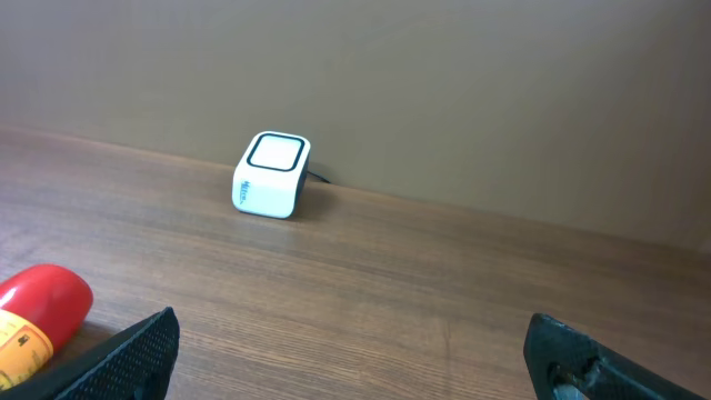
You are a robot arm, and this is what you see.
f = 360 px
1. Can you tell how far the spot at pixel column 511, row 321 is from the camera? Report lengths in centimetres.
Somewhere near 38.6 centimetres.
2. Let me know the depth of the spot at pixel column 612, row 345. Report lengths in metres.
Around 0.374 metres.
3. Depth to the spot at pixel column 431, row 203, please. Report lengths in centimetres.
63.4 centimetres, roughly.
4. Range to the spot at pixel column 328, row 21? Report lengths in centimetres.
The depth is 54.1 centimetres.
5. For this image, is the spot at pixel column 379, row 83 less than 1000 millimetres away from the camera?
Yes.
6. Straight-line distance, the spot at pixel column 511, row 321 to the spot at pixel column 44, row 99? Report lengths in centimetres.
Around 85.2 centimetres, point to point.
